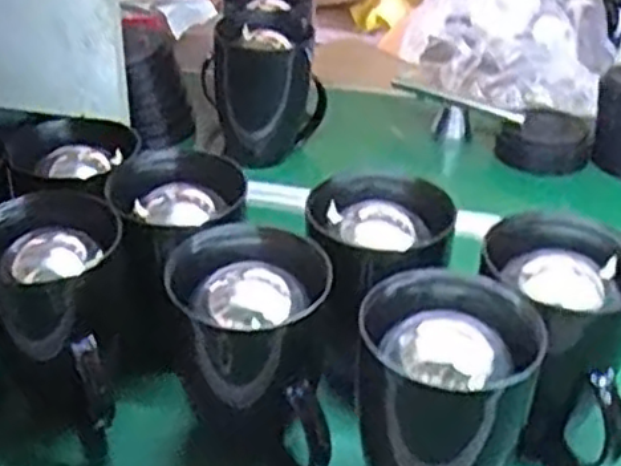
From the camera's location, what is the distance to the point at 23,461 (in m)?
0.755

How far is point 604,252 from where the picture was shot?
0.733 metres

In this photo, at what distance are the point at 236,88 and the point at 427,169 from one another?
0.346 m

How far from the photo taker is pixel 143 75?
1160mm

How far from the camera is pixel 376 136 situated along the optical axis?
131.9cm

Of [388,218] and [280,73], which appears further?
[280,73]

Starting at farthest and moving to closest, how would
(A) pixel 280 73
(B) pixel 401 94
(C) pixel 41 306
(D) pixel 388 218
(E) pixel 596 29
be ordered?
(E) pixel 596 29, (B) pixel 401 94, (A) pixel 280 73, (D) pixel 388 218, (C) pixel 41 306

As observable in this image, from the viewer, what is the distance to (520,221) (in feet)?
2.423

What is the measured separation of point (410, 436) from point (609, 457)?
176 mm

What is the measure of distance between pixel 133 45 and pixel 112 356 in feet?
1.731

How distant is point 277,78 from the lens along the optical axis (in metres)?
1.095

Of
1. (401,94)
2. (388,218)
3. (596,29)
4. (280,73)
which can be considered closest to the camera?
(388,218)

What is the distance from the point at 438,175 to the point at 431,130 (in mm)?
69

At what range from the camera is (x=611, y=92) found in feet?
3.834

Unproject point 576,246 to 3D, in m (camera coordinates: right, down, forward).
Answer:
(0.220, 0.011, 0.736)

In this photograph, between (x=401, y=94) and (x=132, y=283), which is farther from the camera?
(x=401, y=94)

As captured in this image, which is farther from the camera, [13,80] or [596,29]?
[596,29]

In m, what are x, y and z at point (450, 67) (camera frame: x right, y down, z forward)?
(0.296, -0.354, 1.851)

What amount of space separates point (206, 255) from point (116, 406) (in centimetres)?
17.2

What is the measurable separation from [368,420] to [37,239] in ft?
1.036

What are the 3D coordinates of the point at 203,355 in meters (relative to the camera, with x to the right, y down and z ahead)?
(-0.084, 0.095, 0.667)

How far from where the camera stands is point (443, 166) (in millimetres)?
1292

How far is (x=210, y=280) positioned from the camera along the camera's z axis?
2.280 feet
